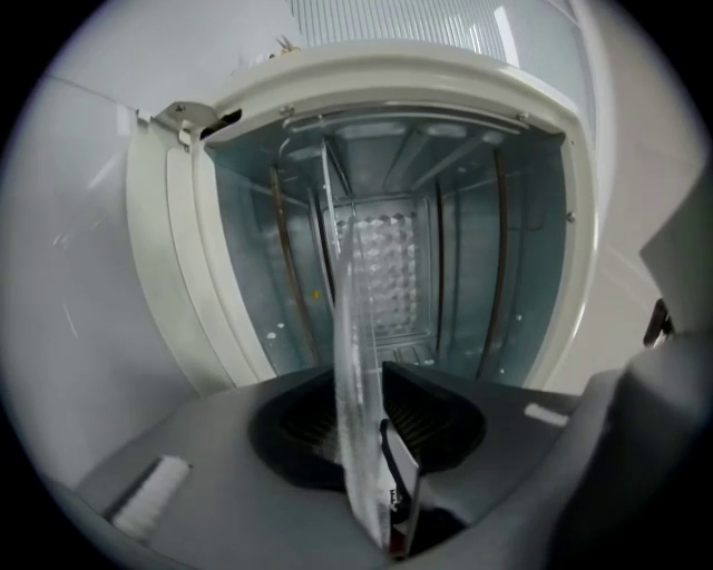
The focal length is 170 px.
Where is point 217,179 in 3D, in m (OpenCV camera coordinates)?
(-0.074, -0.054, 0.064)

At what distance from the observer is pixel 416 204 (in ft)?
0.890

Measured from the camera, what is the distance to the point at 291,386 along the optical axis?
2.61 inches

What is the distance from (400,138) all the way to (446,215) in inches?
7.27

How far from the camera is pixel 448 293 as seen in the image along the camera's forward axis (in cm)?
27.3

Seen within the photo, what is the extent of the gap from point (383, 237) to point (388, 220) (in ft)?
0.100

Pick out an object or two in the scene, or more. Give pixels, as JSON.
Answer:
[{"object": "baking tray", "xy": [353, 334]}]

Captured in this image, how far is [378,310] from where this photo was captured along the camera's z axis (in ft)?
1.112

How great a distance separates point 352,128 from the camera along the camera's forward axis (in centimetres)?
7.3

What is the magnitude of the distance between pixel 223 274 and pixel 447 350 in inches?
14.11

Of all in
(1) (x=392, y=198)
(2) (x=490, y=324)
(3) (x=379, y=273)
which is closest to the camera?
(2) (x=490, y=324)

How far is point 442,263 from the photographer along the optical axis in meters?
0.266

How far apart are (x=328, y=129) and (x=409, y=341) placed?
0.370 meters

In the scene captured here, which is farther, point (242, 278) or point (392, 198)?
point (392, 198)

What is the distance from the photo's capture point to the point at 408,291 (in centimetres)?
32.5

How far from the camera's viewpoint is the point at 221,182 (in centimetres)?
6.8

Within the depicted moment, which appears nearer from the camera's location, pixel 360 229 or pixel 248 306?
pixel 248 306

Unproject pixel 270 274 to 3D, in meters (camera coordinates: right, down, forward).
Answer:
(-0.078, -0.007, 0.136)
